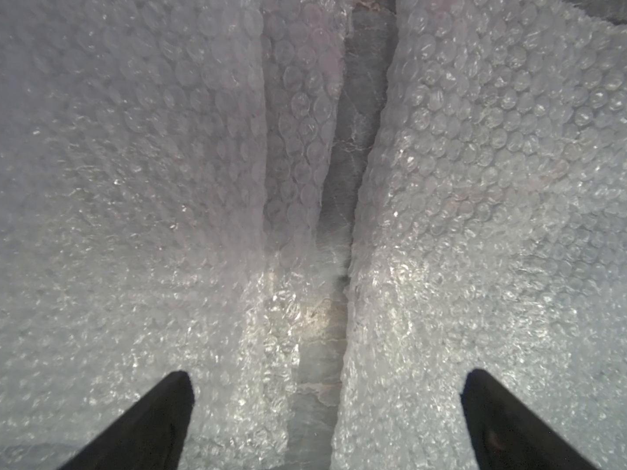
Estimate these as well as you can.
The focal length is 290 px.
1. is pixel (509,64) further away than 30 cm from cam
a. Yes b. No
b
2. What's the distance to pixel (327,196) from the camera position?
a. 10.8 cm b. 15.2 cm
b
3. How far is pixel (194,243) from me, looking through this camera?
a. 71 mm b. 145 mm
b
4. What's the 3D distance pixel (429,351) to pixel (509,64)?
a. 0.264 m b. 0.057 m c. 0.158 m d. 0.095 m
c
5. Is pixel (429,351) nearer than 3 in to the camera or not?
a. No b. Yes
a
